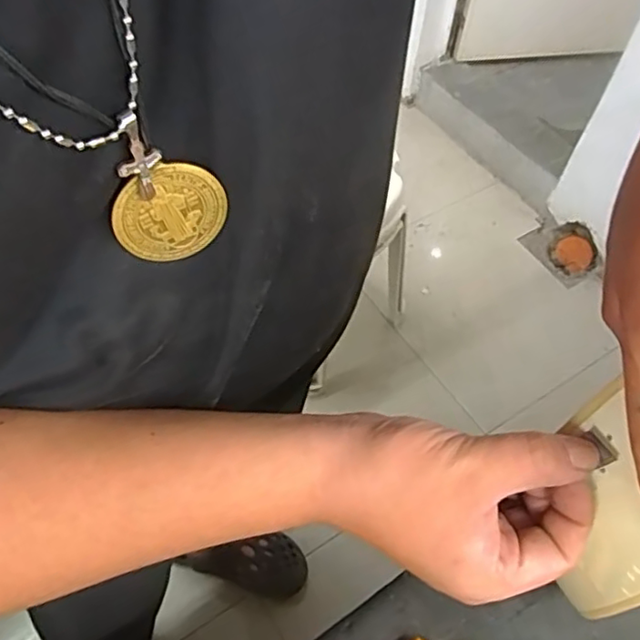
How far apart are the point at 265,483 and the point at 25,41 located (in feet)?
0.634

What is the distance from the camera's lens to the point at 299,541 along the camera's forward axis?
3.957ft

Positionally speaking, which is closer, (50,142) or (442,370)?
(50,142)

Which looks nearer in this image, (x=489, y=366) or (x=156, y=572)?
(x=156, y=572)

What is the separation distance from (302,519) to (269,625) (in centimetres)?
97.0

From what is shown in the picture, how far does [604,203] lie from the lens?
1482 mm

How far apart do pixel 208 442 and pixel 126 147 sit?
0.139 meters

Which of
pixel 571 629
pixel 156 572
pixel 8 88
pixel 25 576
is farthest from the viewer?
pixel 156 572

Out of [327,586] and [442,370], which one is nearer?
[327,586]

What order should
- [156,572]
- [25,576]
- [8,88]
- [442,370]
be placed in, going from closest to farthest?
[8,88] → [25,576] → [156,572] → [442,370]

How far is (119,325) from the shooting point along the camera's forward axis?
261 millimetres

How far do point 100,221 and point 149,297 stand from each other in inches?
1.81

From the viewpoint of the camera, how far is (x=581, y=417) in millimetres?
282

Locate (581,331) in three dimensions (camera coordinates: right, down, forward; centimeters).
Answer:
(66.0, 3.2, 152.2)

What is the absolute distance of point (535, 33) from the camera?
1.829 m

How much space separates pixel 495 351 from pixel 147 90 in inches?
55.59

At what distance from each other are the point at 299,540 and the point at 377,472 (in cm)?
101.3

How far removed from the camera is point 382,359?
4.766 feet

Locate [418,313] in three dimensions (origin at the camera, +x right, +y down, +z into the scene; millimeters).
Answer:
(250, -14, 1540)

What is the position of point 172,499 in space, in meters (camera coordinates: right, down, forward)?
(-0.066, 0.080, 0.269)

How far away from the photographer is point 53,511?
260 millimetres

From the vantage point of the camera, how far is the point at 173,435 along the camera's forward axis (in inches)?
11.24

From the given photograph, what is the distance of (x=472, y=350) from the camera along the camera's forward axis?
1.511 metres
